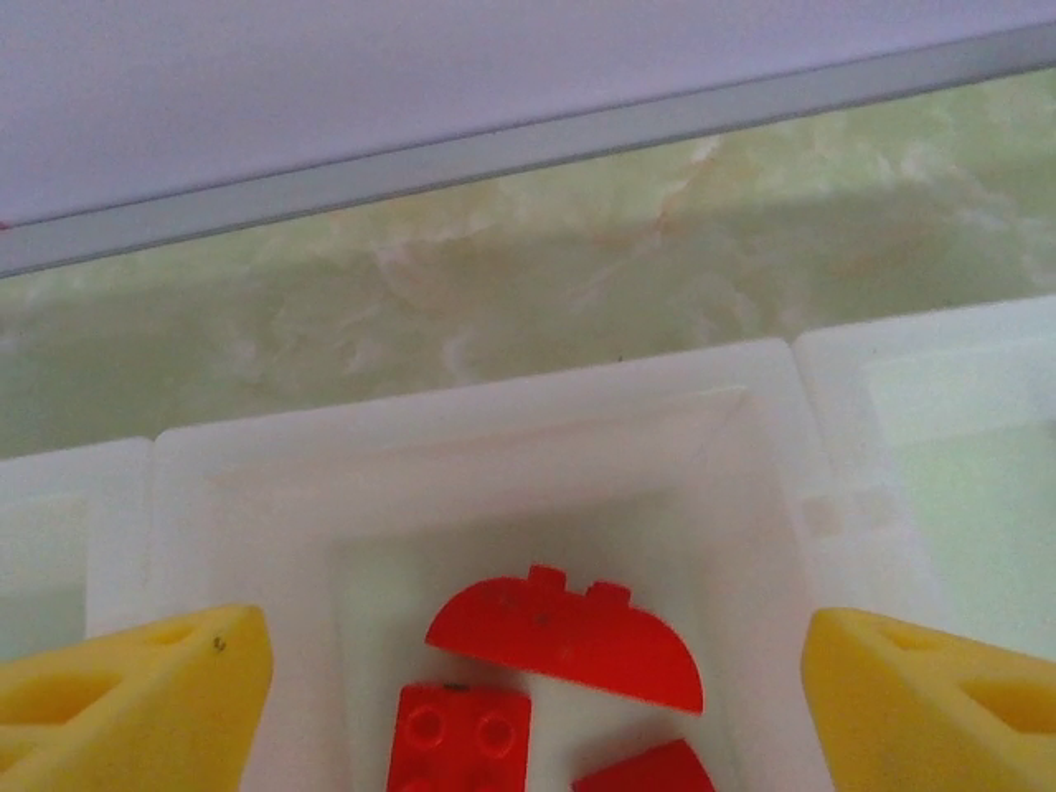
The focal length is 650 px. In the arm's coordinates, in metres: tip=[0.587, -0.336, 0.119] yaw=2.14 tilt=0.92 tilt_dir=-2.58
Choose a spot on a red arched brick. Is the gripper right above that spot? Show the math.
Red arched brick: at (561, 636)
Where the gripper would land: (533, 625)
Gap right in the image: about 0.007 m
Gap up in the image: about -0.002 m
Image right, in the arm's axes = (cos(yaw), sin(yaw)) = (cos(2.14), sin(2.14)) = (-0.539, 0.842)
Image up, in the arm's axes = (-sin(yaw), cos(yaw)) = (-0.842, -0.539)
Move = gap right * image right + gap up * image up = 0.007 * (-0.539, 0.842) + (-0.002) * (-0.842, -0.539) = (-0.002, 0.007) m
New position = tip + move = (0.587, -0.336) + (-0.002, 0.007) = (0.585, -0.329) m
Length of the move = sqrt((-0.002)^2 + 0.007^2) = 0.007 m
Lined up (within 0.02 m)? 0.007 < 0.02, so yes
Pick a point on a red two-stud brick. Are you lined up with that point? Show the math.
Red two-stud brick: at (464, 743)
Where the gripper would land: (533, 625)
Gap right in the image: about -0.015 m
Gap up in the image: about -0.025 m
Image right, in the arm's axes = (cos(yaw), sin(yaw)) = (cos(2.14), sin(2.14)) = (-0.539, 0.842)
Image up, in the arm's axes = (-sin(yaw), cos(yaw)) = (-0.842, -0.539)
Move = gap right * image right + gap up * image up = -0.015 * (-0.539, 0.842) + (-0.025) * (-0.842, -0.539) = (0.029, 0.001) m
New position = tip + move = (0.587, -0.336) + (0.029, 0.001) = (0.616, -0.335) m
Length of the move = sqrt(0.029^2 + 0.001^2) = 0.029 m
Lined up (within 0.02 m)? 0.029 >= 0.02, so no
